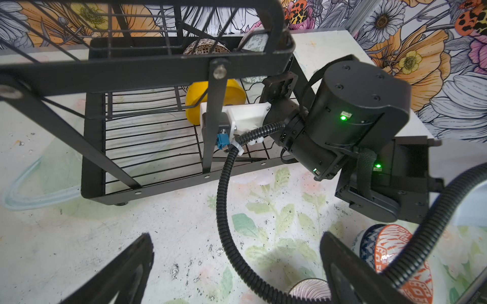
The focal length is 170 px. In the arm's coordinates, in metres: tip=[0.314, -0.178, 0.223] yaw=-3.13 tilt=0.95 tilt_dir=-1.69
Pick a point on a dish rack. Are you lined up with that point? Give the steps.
Dish rack: pixel (90, 147)
Spot straight below the gripper: (224, 243)
Offset right in the picture ≈ -0.102 m
Offset up in the picture ≈ 0.059 m
Picture right, in the arm's axes = (cos(yaw), sin(yaw)) = (cos(-3.13), sin(-3.13)) = (-1.000, -0.012)
Picture up, in the arm's axes = (-sin(yaw), cos(yaw)) = (0.012, -1.000)
Move = offset right × picture right + offset up × picture up = -0.102 × (-1.000, -0.012) + 0.059 × (0.012, -1.000) = (0.103, -0.058) m
Target = tip + move = (0.314, -0.178) + (0.103, -0.058) = (0.417, -0.236) m
Length of the move = √(0.103² + (-0.058)²) = 0.118 m
Lined up (within 0.02 m)? 0.118 ≥ 0.02, so no
